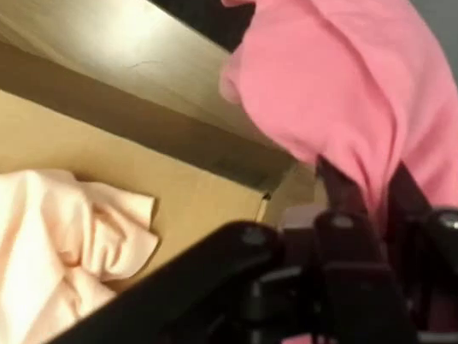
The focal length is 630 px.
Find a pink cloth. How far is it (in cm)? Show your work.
Pixel: (325, 56)
Opposite edges: (294, 156), (424, 21)
Size in pixels = √((424 - 294)² + (156 - 21)²) = 187 px
Real size ≈ 5.3 cm
Depth = focal length × real size / size in pixels = 630 × 5.3 / 187 = 17.9 cm
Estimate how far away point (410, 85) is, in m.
0.162
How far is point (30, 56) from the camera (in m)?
0.685
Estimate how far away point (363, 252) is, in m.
0.116
